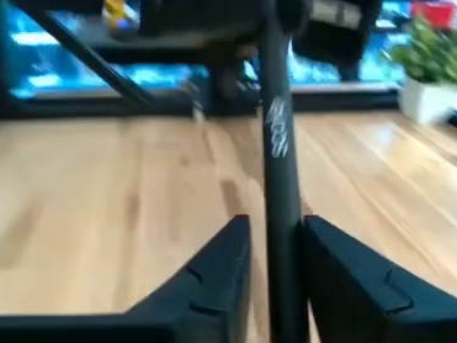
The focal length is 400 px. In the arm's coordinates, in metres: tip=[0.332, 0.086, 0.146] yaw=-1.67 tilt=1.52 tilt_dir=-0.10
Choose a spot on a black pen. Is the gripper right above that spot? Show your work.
Black pen: at (279, 162)
Spot straight below the gripper: (279, 232)
Gap right in the image ≈ 0.000 m
Gap up in the image ≈ 0.010 m
Image right, in the arm's axes = (cos(yaw), sin(yaw)) = (cos(-1.67), sin(-1.67)) = (-0.099, -0.995)
Image up, in the arm's axes = (-sin(yaw), cos(yaw)) = (0.995, -0.099)
Move = gap right × image right + gap up × image up = 0.000 × (-0.099, -0.995) + 0.010 × (0.995, -0.099) = (0.010, -0.001) m
Goal = tip + move = (0.332, 0.086) + (0.010, -0.001) = (0.342, 0.085) m
Distance to move = √(0.010² + (-0.001)²) = 0.010 m
Lined up (within 0.02 m)? 0.010 < 0.02, so yes
